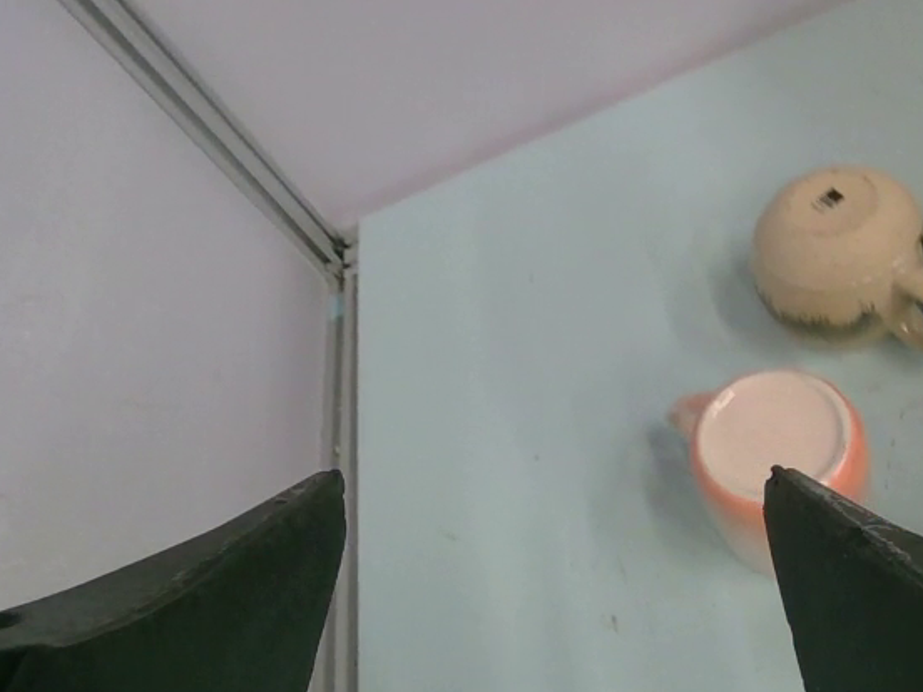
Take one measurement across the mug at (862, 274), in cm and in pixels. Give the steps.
Real size ~ 10.0 cm
Endpoints: (857, 343), (871, 169)
Size in pixels = sqrt((871 - 857)**2 + (343 - 169)**2) = 175 px
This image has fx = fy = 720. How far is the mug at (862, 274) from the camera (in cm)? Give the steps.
Distance from the camera = focal length * real size / size in pixels = 720 * 10.0 / 175 = 41.1 cm
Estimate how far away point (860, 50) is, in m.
0.584
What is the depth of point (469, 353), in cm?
57.0
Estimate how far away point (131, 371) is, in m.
0.461
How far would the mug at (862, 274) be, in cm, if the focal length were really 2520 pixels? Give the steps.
Distance from the camera = focal length * real size / size in pixels = 2520 * 10.0 / 175 = 144.0 cm
